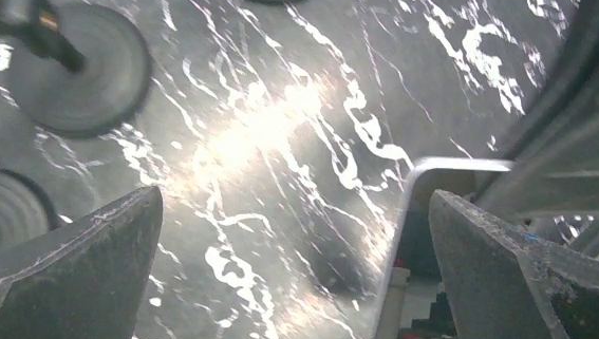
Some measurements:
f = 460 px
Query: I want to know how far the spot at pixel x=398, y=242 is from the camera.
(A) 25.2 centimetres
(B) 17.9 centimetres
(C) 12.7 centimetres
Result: (A) 25.2 centimetres
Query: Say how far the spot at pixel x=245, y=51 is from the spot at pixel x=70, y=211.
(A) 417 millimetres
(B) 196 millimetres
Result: (B) 196 millimetres
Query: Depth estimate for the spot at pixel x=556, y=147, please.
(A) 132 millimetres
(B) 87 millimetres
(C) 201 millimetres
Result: (C) 201 millimetres
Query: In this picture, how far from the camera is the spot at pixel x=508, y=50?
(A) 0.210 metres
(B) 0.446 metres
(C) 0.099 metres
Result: (B) 0.446 metres
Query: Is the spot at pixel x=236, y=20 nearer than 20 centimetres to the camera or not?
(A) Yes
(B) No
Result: (B) No
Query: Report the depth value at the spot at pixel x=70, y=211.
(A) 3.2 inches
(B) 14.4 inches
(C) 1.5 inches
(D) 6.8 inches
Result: (B) 14.4 inches
